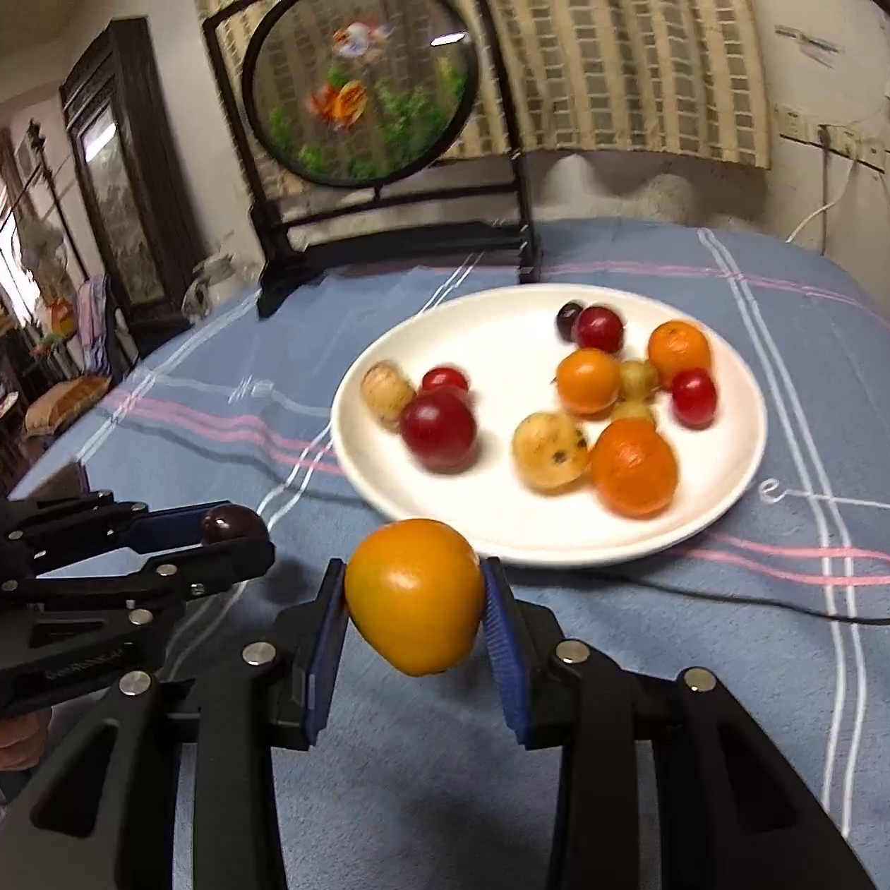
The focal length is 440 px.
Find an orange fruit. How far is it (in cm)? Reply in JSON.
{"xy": [415, 597], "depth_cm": 9.7}
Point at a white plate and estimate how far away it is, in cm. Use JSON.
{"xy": [735, 452], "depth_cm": 17.8}
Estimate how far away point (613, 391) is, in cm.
22.3
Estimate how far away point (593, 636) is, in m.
0.15
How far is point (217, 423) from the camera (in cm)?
34.2
